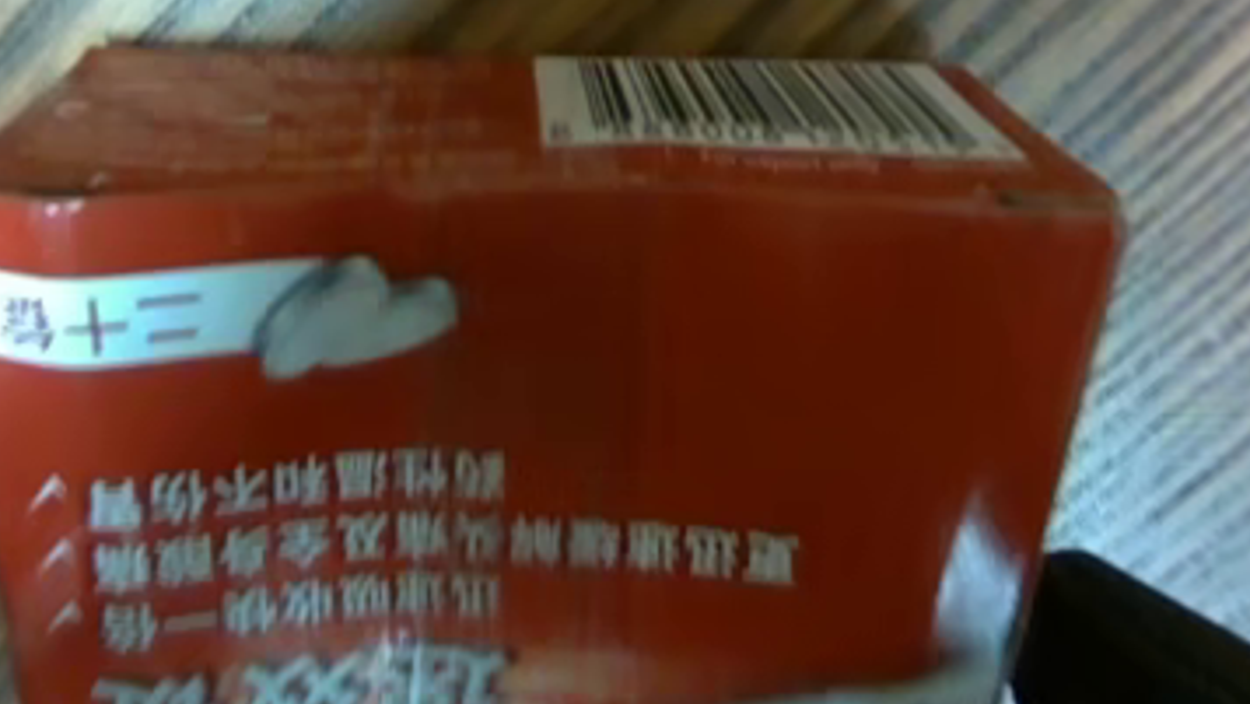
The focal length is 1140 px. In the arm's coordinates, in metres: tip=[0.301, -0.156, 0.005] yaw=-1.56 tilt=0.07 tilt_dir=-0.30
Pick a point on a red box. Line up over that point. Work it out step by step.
Red box: at (526, 376)
Spot straight below the gripper: (477, 615)
Gap right in the picture ≈ 0.002 m
Gap up in the picture ≈ 0.032 m
Picture right, in the arm's axes = (cos(yaw), sin(yaw)) = (cos(-1.56), sin(-1.56)) = (0.011, -1.000)
Picture up, in the arm's axes = (-sin(yaw), cos(yaw)) = (1.000, 0.011)
Move = gap right × picture right + gap up × picture up = 0.002 × (0.011, -1.000) + 0.032 × (1.000, 0.011) = (0.032, -0.002) m
Target = tip + move = (0.301, -0.156) + (0.032, -0.002) = (0.333, -0.158) m
Distance to move = √(0.032² + (-0.002)²) = 0.032 m
Lined up to begin with (within 0.02 m)? 0.032 ≥ 0.02, so no
